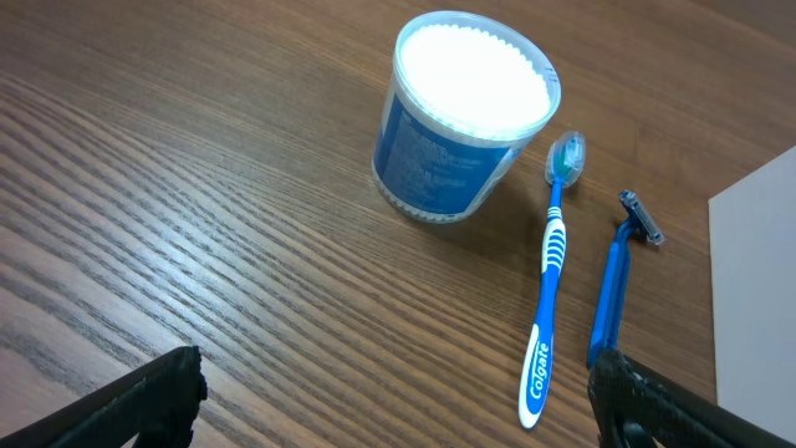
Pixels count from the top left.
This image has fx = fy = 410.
Q: If the gripper must avoid moving toward the toothbrush near (x=567, y=149), should it shift left or right in the camera image?
A: Left.
Q: Counting everything to the gripper's left as seen by the camera, is the blue razor near (x=639, y=223) one of the things counted?
A: No.
